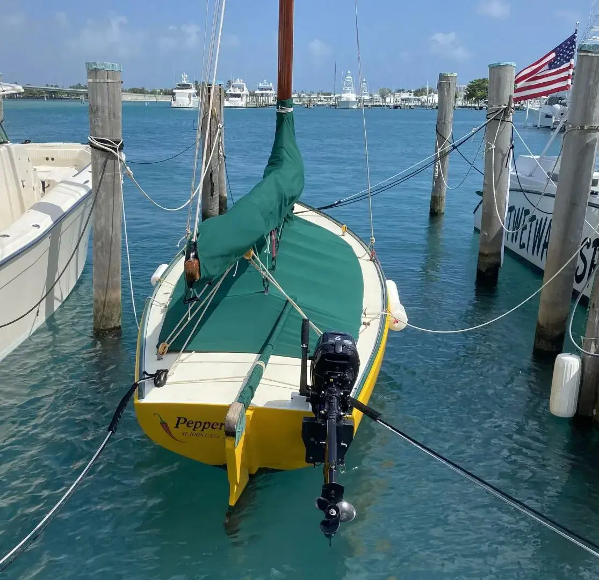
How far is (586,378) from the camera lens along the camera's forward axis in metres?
6.86

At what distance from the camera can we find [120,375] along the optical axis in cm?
820

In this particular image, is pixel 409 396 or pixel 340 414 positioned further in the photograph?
pixel 409 396

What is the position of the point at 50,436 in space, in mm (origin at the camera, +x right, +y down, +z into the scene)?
(-2725, 1604, 6820)

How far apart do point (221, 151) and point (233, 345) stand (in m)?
9.87

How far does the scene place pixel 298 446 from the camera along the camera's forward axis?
5266 millimetres

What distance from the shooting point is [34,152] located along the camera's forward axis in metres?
13.6

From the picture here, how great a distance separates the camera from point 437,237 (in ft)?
54.4

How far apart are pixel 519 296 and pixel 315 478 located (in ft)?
22.6

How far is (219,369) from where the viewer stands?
5672 mm

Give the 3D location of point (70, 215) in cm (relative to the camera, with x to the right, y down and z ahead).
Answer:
(-364, -119, 991)

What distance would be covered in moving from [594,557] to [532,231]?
865cm

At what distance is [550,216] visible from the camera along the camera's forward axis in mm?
12039

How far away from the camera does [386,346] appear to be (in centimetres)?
944

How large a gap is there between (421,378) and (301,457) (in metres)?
3.47

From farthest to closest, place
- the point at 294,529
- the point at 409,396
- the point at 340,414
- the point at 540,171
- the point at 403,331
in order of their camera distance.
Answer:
1. the point at 540,171
2. the point at 403,331
3. the point at 409,396
4. the point at 294,529
5. the point at 340,414

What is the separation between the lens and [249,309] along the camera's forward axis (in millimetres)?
6207

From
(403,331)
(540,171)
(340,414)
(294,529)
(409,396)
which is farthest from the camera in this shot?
(540,171)

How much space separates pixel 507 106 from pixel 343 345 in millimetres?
7236

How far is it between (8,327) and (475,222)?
12153 mm

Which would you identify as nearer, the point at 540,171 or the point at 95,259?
the point at 95,259

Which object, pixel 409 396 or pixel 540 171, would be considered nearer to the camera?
pixel 409 396

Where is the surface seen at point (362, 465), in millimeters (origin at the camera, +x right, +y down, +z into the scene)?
(658, 1821, 6461)
